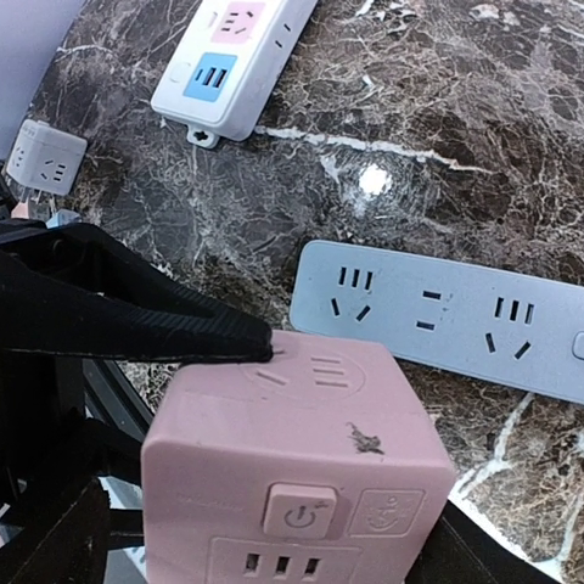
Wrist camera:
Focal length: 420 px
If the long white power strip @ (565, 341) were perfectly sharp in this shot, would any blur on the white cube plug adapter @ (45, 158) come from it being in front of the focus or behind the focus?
Behind the focus
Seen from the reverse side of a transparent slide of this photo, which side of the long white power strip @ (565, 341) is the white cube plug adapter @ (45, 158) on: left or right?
Right
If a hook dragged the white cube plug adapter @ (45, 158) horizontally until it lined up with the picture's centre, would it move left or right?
Right
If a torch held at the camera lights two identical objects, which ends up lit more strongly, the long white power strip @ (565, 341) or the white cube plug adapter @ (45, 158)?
The long white power strip
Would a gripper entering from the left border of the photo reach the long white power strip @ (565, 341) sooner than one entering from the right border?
No
